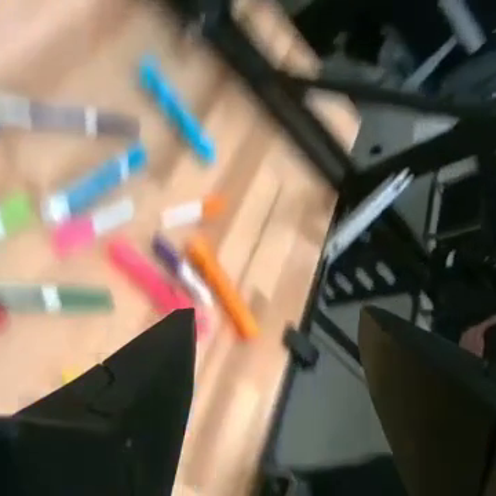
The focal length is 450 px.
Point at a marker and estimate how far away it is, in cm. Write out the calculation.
Pixel: (153, 83)
Edge pixels: (141, 62), (211, 163)
Apparent size = sqrt((211 - 141)^2 + (163 - 62)^2) = 123 px
Actual size: about 12.7 cm
Depth = focal length * actual size / apparent size = 450 * 12.7 / 123 = 46.5 cm
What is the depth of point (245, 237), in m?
0.518
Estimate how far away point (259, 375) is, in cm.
48.1
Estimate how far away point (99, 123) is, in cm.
42.5
